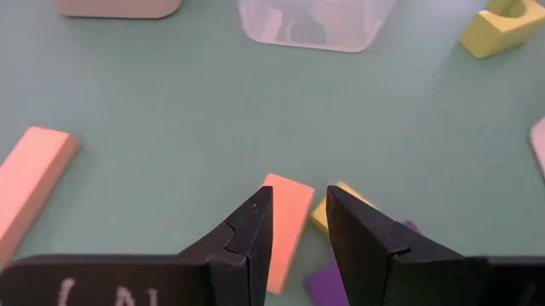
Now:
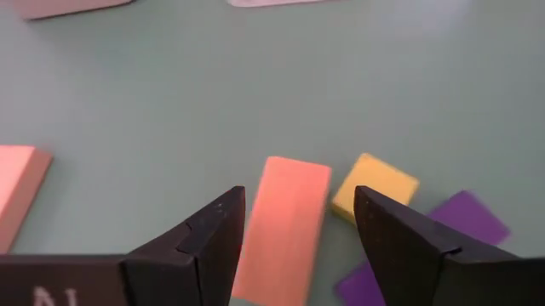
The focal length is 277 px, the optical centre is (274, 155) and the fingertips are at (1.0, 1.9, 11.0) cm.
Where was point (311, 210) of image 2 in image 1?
[296, 219]
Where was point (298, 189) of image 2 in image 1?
[288, 202]
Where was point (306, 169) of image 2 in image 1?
[295, 187]
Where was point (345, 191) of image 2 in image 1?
[321, 208]
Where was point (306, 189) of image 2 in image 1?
[293, 204]
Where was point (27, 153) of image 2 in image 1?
[62, 139]
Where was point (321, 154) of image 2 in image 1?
[306, 176]
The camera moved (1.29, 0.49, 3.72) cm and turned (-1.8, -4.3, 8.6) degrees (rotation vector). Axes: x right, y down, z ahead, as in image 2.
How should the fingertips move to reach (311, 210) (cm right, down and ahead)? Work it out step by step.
In image 1: (296, 219)
Lens distortion: small
Corrected for the turn = (296, 219) rotated by (1.8, 4.3, -8.6) degrees = (326, 205)
Parallax in x = 326 - 311 = 15 px
Pixels from centre = 326 - 274 = 52 px
Depth = (focal length * move right - pixels from centre * move ahead) / parallax = (277 * 1.29 - 52 * 3.72) / 15 = (357.33 - 193.44) / 15 = 163.89 / 15 = 10.9 cm
Right of the camera = (x - centre x) * depth / focal length = (311 - 274) * 10.9 / 277 = 1.5 cm
Down from the camera = (y - centre y) * depth / focal length = (210 - 155) * 10.9 / 277 = 2.2 cm
Offset = (right, down, depth) - fingertips = (1.5, 2.2, 10.9) - (1.0, 1.9, 11.0) = (0.5, 0.3, -0.1) cm
Between the fingers? yes
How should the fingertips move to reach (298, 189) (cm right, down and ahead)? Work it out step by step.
In image 1: (288, 202)
Lens distortion: small
Corrected for the turn = (288, 202) rotated by (1.8, 4.3, -8.6) degrees = (315, 189)
Parallax in x = 315 - 298 = 17 px
Pixels from centre = 315 - 274 = 41 px
Depth = (focal length * move right - pixels from centre * move ahead) / parallax = (277 * 1.29 - 41 * 3.72) / 17 = (357.33 - 152.52) / 17 = 204.81 / 17 = 12.0 cm
Right of the camera = (x - centre x) * depth / focal length = (298 - 274) * 12.0 / 277 = 1.0 cm
Down from the camera = (y - centre y) * depth / focal length = (189 - 155) * 12.0 / 277 = 1.5 cm
Offset = (right, down, depth) - fingertips = (1.0, 1.5, 12.0) - (1.0, 1.9, 11.0) = (0.0, -0.4, 1.0) cm
Between the fingers? maybe
